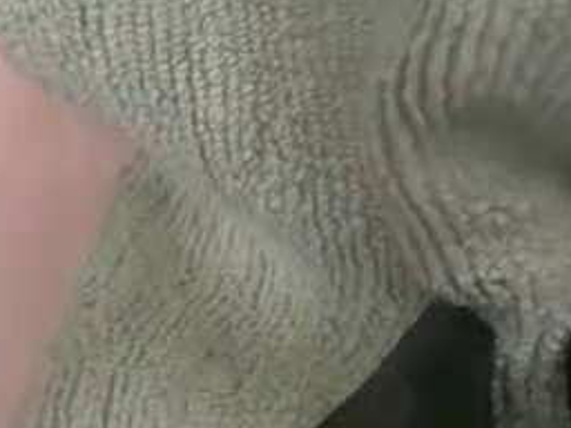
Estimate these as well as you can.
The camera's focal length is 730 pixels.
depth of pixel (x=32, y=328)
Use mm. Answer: 122
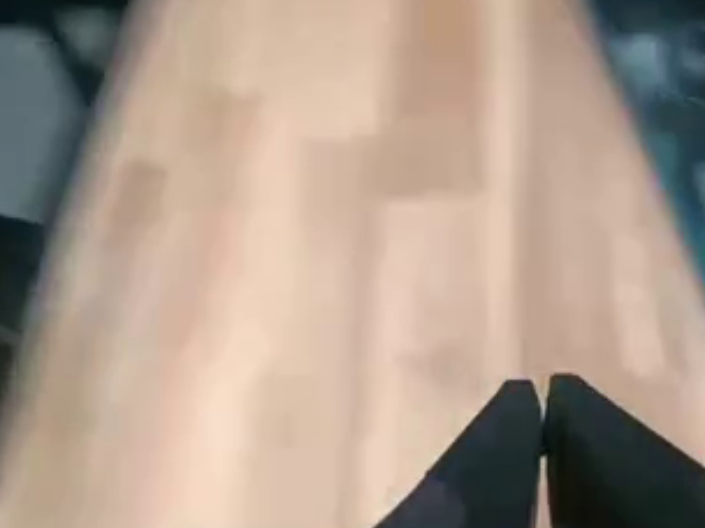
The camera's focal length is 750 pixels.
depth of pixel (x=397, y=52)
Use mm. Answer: 340
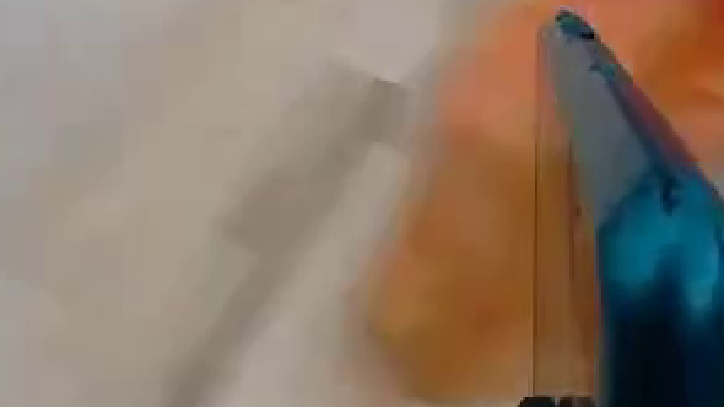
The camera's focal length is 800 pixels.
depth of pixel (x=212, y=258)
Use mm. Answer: 273
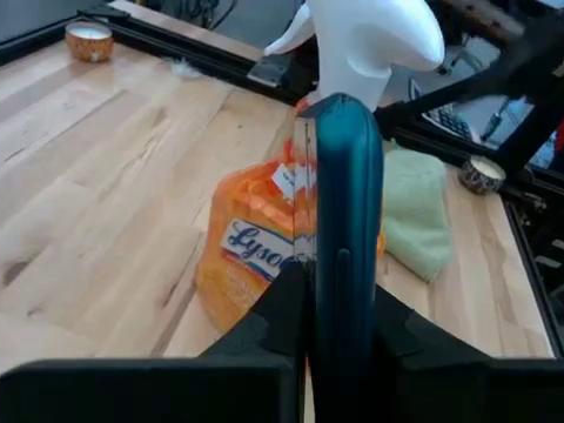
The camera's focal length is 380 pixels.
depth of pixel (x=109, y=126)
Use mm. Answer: 461
